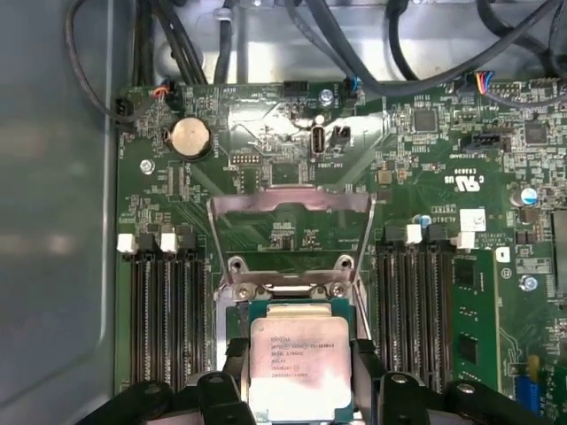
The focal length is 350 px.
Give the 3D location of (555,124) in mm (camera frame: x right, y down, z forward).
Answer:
(145, -49, 183)

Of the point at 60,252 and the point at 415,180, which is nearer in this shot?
the point at 60,252

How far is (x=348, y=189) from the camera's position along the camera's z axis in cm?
18.2

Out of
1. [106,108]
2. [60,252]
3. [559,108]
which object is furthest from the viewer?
[559,108]

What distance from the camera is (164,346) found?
0.176m

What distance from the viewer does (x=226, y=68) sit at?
203 millimetres

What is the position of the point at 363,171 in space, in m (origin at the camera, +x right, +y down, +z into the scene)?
(0.043, -0.023, 0.183)

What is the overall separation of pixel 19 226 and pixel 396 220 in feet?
0.529

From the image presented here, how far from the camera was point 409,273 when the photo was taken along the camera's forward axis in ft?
0.575

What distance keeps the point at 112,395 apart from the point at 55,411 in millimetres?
44

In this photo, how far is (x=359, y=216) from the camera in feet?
0.593

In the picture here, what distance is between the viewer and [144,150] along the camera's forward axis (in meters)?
0.185

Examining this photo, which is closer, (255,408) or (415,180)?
(255,408)

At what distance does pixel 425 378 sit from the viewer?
0.172 meters

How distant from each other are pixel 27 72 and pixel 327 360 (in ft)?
0.528

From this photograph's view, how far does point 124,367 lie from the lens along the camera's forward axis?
0.577ft

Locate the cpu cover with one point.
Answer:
[292,197]

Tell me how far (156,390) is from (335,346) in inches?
3.02
